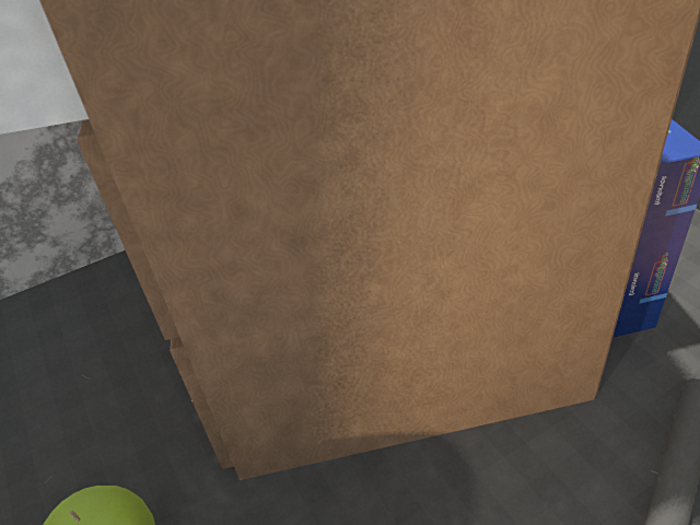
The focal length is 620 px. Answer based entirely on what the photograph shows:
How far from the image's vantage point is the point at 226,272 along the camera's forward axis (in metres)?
0.348

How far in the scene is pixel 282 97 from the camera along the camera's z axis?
0.944ft

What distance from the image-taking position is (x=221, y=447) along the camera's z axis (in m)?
0.466

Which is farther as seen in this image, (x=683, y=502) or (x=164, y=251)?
(x=683, y=502)

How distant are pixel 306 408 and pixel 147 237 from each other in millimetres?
181

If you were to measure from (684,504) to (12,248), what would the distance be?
640 mm

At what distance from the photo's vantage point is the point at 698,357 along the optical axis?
526 mm

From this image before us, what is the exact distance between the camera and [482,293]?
1.307 feet

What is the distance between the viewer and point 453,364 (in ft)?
1.445

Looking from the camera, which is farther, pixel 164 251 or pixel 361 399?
pixel 361 399

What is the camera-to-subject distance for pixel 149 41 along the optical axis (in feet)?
0.856

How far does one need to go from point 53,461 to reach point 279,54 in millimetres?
408

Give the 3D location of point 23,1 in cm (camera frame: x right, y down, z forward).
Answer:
(-13.1, -10.5, 25.2)

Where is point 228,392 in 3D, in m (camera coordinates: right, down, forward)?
(-0.081, 0.086, 0.414)

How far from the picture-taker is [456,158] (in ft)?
1.074

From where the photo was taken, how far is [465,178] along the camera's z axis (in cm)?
33.7

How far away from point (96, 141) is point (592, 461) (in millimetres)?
402

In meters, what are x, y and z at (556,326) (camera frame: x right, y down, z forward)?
(0.144, 0.045, 0.434)

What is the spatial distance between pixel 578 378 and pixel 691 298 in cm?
17.9

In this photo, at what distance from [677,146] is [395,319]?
0.241m
